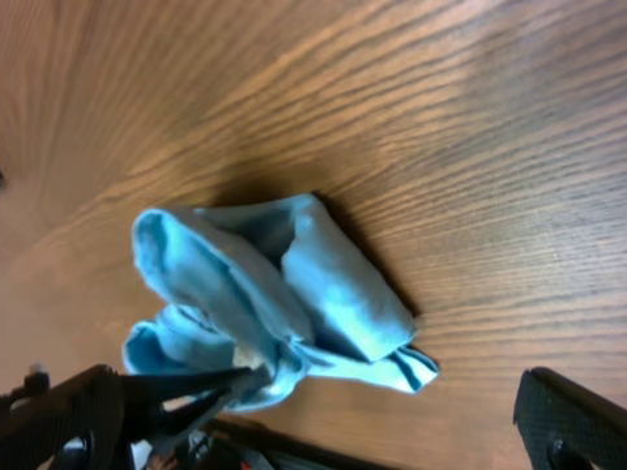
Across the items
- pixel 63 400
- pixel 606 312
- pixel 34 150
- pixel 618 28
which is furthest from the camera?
pixel 34 150

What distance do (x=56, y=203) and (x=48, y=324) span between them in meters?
0.65

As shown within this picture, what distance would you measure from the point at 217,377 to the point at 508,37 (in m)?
0.22

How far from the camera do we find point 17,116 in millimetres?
443

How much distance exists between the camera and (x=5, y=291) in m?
1.09

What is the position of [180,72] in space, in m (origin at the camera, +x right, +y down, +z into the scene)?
(-0.083, -0.102, 0.265)

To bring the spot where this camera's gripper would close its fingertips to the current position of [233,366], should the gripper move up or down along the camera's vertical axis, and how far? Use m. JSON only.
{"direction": "down", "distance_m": 0.049}

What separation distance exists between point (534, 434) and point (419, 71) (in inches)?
5.71

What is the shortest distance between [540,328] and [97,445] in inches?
8.39

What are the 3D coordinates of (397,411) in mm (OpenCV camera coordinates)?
(70, 147, 351)

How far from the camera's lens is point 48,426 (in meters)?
0.07

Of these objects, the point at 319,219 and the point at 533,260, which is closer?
the point at 533,260

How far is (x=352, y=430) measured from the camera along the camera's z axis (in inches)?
16.57

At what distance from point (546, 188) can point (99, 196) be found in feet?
1.36

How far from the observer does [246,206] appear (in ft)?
0.92

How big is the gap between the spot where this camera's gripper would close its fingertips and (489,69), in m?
0.14

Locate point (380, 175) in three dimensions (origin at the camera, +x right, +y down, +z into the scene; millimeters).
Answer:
(36, -31, 223)

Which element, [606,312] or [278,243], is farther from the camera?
[278,243]

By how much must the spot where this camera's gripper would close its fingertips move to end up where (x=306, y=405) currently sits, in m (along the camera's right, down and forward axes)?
(-0.008, 0.146, 0.352)

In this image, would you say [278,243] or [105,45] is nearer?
[278,243]

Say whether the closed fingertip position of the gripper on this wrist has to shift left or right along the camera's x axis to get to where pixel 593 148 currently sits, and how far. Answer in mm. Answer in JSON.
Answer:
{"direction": "right", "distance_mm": 106}

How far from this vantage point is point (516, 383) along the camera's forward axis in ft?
0.83

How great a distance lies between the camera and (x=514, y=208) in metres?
0.19

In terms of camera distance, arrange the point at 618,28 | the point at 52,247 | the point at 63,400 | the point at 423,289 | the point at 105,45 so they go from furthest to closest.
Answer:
the point at 52,247 > the point at 105,45 > the point at 423,289 > the point at 618,28 > the point at 63,400

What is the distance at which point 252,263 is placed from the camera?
231 millimetres

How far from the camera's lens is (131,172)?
375 millimetres
